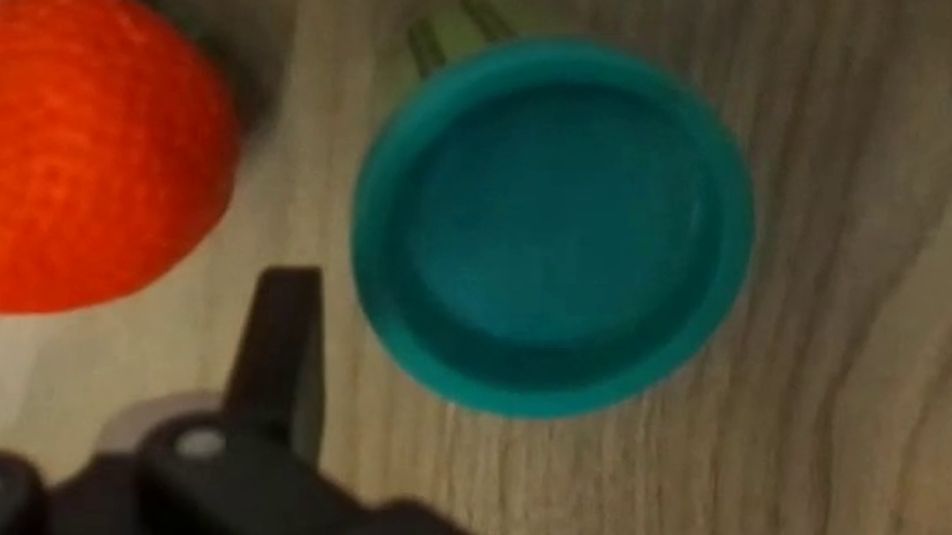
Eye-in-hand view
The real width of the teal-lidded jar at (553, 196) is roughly 5.1 centimetres.
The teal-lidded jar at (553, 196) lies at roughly 16.3 centimetres from the camera.
